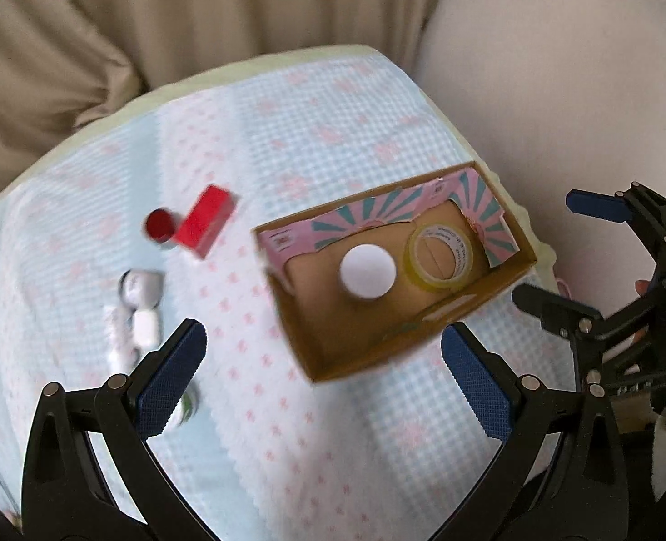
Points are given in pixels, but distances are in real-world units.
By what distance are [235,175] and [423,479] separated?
21.49 inches

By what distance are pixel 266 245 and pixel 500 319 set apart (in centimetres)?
35.6

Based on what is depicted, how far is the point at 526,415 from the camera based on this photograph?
0.054 m

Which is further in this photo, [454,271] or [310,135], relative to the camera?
[310,135]

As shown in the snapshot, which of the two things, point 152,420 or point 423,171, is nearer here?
point 152,420

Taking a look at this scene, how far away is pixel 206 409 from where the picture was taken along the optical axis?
1.002 feet

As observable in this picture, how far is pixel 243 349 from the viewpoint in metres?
0.339

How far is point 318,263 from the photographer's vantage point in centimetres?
37.7

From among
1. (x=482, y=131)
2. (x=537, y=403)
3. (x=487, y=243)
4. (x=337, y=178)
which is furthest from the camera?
(x=482, y=131)

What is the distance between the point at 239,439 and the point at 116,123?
71.0cm

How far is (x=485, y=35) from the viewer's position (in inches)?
15.17

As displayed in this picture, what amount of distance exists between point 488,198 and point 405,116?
274 mm

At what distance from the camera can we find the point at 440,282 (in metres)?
0.368

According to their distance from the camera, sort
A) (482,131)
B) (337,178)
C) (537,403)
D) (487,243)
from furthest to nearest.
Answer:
(482,131)
(337,178)
(487,243)
(537,403)

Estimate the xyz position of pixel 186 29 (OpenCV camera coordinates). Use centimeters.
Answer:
(-32.6, -53.1, 38.1)

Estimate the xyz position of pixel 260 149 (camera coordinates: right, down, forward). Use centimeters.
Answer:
(-12.6, -20.9, 44.3)

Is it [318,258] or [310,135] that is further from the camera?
[310,135]

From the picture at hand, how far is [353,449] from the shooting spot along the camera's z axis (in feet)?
0.992

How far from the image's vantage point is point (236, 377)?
0.325 metres

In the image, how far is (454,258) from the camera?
39.0cm

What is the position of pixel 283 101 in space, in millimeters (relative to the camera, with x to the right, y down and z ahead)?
(-99, -344, 489)

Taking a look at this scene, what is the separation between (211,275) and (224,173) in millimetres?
179

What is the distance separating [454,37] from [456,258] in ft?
1.888
